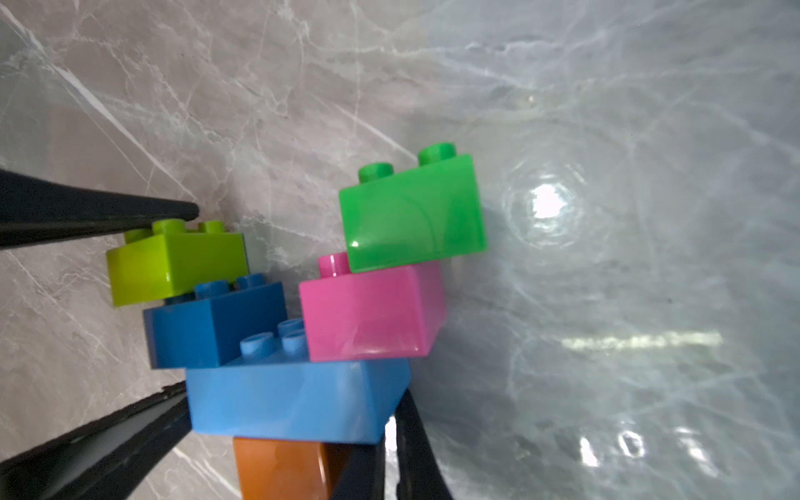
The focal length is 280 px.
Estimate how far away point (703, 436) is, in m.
0.07
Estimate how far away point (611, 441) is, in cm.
7.8
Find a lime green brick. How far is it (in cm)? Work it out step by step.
Pixel: (171, 257)
Opposite edges: (169, 219), (182, 294)
Apparent size = sqrt((182 - 169)**2 + (294 - 219)**2) = 76 px
True size ~ 2.4 cm
Distance = focal length * true size / apparent size = 280 * 2.4 / 76 = 8.8 cm
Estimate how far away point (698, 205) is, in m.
0.07
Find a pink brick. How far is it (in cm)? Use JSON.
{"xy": [376, 313], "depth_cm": 6.6}
